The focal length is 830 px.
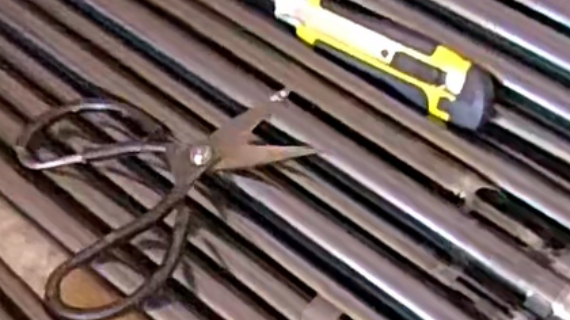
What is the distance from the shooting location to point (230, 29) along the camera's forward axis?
57.2 centimetres

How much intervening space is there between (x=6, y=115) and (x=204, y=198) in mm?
156

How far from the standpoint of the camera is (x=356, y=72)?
528 millimetres

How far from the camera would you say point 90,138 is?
0.552 metres

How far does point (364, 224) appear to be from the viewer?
1.624ft

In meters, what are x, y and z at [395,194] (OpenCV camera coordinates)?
(0.065, 0.020, 0.491)

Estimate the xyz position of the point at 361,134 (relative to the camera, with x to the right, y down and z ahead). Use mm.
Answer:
(47, -15, 516)

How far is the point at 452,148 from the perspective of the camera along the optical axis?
503 mm

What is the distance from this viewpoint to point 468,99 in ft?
1.637

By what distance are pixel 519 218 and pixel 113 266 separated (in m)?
0.242

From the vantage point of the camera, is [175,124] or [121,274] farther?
[175,124]

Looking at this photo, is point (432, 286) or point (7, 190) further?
point (7, 190)

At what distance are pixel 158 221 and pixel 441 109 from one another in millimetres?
183

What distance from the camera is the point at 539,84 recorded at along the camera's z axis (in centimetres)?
51.2

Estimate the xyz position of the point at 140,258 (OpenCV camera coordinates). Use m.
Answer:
(-0.085, 0.058, 0.486)

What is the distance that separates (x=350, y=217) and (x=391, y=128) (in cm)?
6.3

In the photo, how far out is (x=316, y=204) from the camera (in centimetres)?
50.3

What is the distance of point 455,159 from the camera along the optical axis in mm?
500

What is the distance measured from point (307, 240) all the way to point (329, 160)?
5.0 cm

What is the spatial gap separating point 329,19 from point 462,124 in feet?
0.370
